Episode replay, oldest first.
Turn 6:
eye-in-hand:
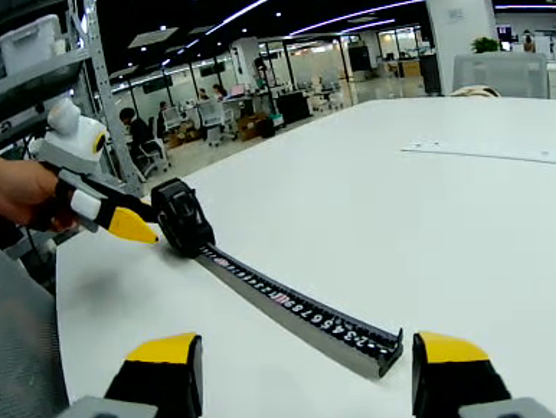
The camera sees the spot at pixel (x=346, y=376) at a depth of 16.1 centimeters.
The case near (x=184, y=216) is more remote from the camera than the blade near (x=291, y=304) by 11.3 centimeters.
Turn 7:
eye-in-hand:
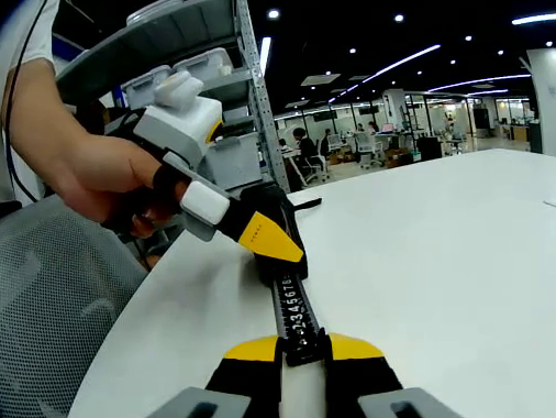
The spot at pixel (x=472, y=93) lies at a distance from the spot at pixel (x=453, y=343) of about 763.7 centimeters.
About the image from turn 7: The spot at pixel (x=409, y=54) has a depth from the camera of 365.6 centimeters.
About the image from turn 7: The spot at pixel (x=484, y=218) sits 19.2 centimeters from the camera.
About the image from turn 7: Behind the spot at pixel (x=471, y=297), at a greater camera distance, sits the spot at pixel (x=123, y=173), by 5.4 centimeters.
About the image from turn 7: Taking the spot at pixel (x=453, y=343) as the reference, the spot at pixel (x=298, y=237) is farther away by 12.5 centimeters.
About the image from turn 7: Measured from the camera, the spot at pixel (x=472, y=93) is 426.5 centimeters away.
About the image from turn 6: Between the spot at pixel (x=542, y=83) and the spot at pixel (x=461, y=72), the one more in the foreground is the spot at pixel (x=542, y=83).
